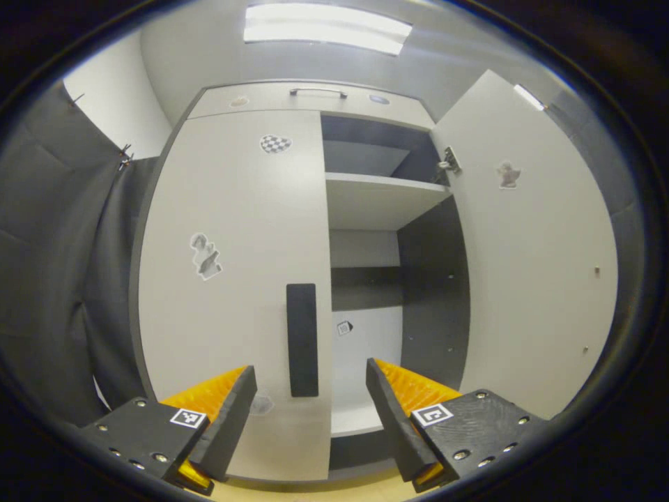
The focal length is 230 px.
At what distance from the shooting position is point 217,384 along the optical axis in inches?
3.83

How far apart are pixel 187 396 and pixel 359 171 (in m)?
0.553

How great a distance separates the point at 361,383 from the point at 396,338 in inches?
6.14

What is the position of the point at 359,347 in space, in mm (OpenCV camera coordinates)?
(65, 257, 480)

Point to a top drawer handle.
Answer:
(318, 91)

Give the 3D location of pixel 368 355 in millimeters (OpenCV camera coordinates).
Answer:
(88, 284, 482)

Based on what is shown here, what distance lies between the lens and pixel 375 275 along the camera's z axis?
53.0 centimetres

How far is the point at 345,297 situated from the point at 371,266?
105 mm

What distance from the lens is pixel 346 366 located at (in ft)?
1.507

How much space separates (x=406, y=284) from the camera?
0.533m

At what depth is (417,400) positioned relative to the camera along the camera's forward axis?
84mm

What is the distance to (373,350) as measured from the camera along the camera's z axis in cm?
48.8

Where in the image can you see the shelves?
(382, 199)

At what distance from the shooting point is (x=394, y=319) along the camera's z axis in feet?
1.734

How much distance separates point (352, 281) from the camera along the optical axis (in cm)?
50.9

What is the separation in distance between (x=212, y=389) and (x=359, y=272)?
1.476 ft
